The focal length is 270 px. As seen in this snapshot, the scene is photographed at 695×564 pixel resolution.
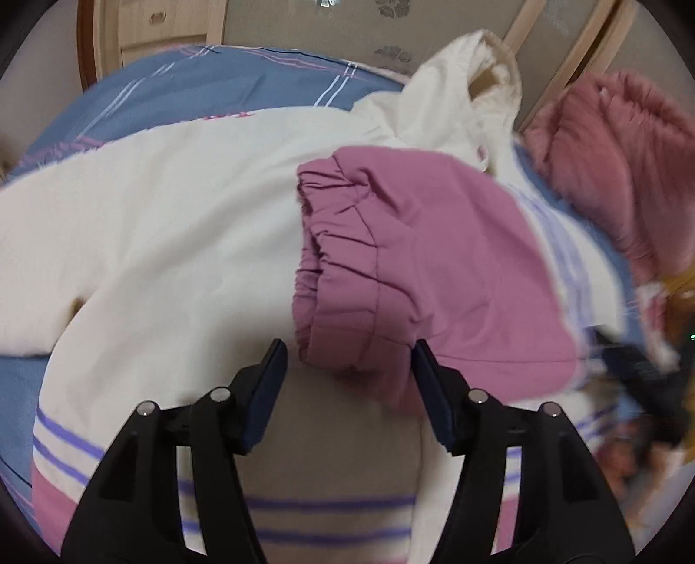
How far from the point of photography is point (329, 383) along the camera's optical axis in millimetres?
121

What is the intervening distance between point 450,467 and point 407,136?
10.09 inches

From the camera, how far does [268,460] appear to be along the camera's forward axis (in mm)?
93

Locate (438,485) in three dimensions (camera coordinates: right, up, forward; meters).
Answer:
(0.051, -0.118, 0.109)

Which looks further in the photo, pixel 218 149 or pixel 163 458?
pixel 218 149

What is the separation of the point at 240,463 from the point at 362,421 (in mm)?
62

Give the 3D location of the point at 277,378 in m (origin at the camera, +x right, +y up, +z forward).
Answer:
(-0.028, -0.041, 0.098)

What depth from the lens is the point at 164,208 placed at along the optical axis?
0.12 m

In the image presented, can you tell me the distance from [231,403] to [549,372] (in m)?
0.19

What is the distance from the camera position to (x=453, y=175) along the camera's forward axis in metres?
0.15

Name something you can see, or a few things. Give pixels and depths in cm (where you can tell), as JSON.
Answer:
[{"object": "cream hooded jacket", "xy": [173, 226], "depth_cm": 12.0}, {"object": "bundled pink quilt", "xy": [629, 173]}, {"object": "gathered cuff", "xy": [342, 303], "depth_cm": 11.4}, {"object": "patterned wall", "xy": [303, 26]}]

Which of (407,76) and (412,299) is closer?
(412,299)

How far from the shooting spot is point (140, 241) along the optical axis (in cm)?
10.8

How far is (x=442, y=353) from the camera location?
12.8cm

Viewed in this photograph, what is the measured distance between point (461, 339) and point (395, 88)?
0.45 meters

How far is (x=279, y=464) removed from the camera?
9.4 cm

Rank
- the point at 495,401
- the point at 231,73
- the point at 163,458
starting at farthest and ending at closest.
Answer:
the point at 231,73 > the point at 495,401 > the point at 163,458

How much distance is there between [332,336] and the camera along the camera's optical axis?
113 millimetres
